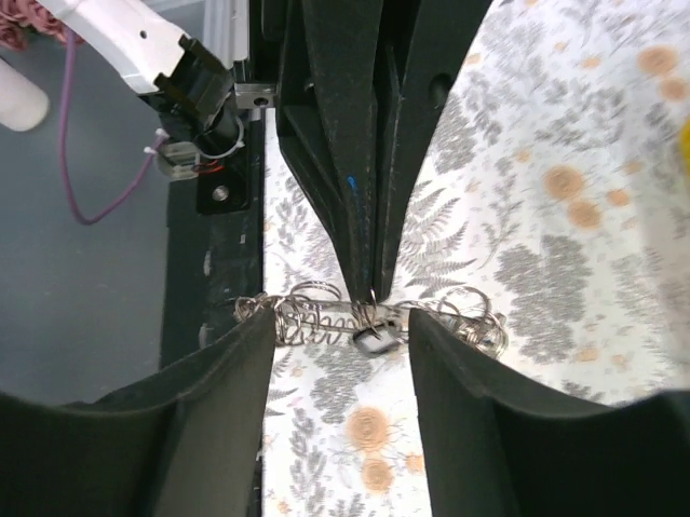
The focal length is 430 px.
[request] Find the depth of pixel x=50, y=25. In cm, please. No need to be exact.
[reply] It's roughly 63cm from the lens.
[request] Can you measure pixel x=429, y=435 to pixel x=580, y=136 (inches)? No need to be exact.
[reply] The distance is about 18in.
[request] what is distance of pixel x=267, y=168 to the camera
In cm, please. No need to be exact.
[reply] Its depth is about 53cm.
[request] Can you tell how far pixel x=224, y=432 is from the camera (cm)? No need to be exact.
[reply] It's roughly 9cm from the lens.
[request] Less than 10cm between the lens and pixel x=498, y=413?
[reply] Yes
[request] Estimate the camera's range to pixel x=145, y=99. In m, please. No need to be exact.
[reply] I'd say 0.44m.
